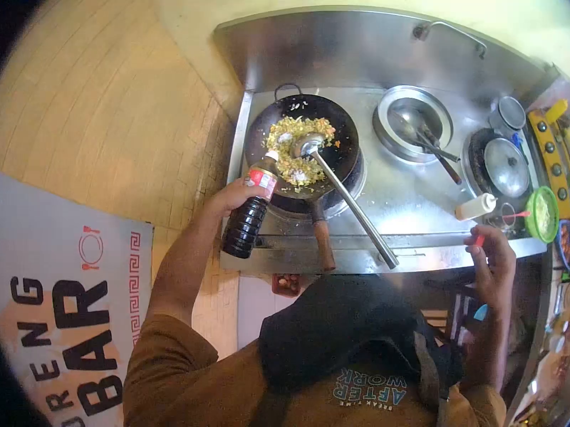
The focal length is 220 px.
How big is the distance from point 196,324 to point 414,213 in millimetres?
1015

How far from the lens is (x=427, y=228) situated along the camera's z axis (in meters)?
0.625

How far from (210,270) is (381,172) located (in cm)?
89.5

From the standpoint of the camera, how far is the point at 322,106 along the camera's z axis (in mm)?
670

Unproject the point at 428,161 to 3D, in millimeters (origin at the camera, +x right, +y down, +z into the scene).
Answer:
(521, -193, 662)

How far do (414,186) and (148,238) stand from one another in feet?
3.085

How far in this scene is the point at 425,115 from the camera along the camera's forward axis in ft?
2.095

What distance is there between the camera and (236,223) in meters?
0.489

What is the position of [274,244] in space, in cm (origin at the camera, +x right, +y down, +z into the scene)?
(-3.6, 10.6, 75.2)

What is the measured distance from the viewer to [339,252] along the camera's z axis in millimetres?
645

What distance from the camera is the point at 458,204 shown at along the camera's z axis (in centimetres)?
60.2

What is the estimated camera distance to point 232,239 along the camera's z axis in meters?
0.487

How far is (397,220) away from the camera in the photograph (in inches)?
25.56

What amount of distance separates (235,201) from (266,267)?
3.206 feet

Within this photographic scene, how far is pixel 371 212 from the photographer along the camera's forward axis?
2.209 feet

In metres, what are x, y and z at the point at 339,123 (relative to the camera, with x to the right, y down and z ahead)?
(0.173, -0.294, 0.654)

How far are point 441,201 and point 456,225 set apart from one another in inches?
4.09
